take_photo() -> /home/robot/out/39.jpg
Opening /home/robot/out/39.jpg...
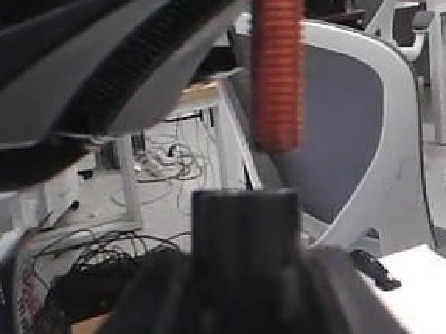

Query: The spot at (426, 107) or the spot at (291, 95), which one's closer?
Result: Going with the spot at (291, 95).
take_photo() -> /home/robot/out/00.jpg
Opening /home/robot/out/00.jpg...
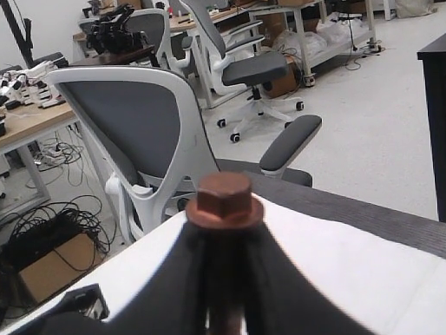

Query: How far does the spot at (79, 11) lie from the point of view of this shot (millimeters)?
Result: Close to 4382 mm.
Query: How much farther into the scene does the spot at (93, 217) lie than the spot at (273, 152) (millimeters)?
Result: Just about 954 mm.
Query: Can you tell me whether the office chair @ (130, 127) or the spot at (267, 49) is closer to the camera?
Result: Going with the office chair @ (130, 127).
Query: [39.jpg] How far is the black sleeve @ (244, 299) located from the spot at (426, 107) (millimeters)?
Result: Roughly 3563 mm in a straight line.
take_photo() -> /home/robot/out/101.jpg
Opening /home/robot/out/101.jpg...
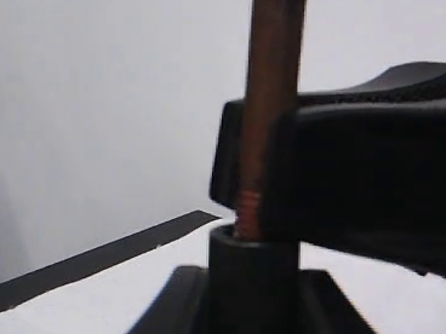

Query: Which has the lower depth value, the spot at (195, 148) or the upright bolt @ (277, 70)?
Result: The upright bolt @ (277, 70), by the look of it.
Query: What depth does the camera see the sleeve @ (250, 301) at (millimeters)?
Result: It's roughly 106 mm from the lens.
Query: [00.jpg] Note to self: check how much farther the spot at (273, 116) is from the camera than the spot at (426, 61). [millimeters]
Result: About 1700 mm further away.
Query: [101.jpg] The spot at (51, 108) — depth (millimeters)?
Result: Somewhere near 1119 mm.
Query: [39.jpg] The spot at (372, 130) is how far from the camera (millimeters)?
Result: I'd estimate 1039 mm.
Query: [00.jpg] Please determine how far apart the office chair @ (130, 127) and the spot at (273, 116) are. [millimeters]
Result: approx 1941 mm
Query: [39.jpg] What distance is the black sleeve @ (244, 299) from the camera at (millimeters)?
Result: That's 109 mm.
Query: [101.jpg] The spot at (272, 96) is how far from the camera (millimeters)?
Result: It's about 104 mm away.
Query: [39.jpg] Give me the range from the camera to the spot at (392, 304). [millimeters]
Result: I'd say 732 mm.
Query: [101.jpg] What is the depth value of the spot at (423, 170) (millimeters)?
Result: I'd say 117 mm.
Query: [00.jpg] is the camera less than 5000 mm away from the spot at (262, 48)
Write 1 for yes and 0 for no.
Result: 1
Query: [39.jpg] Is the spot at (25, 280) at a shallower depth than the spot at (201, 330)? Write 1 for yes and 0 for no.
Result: 0
